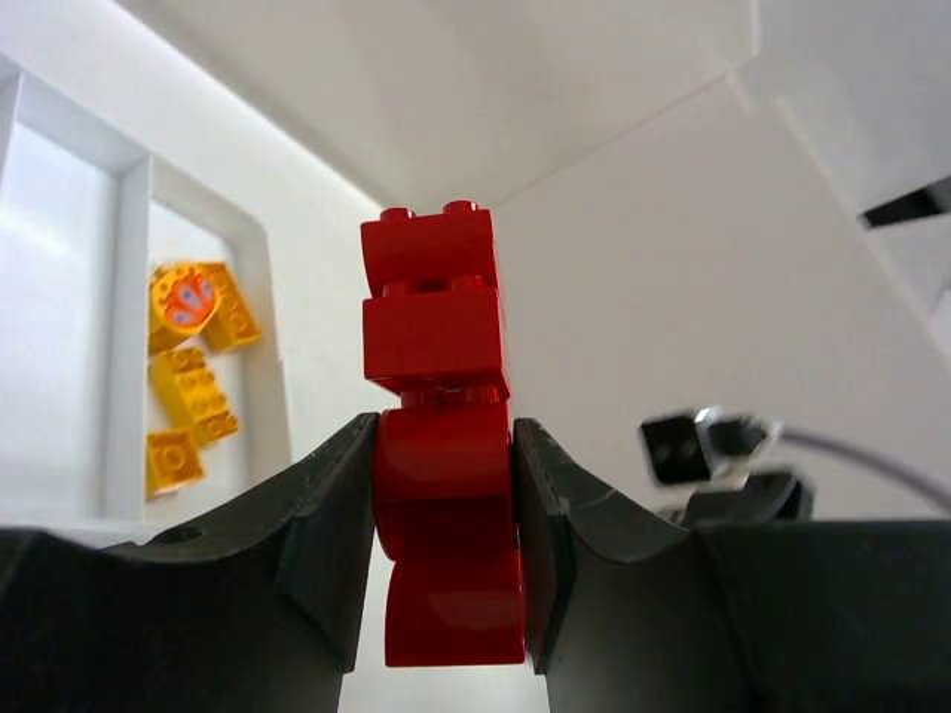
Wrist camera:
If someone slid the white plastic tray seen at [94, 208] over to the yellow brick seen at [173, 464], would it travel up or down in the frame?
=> Down.
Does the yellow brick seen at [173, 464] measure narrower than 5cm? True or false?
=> True.
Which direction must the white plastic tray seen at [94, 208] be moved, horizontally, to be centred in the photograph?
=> Right.
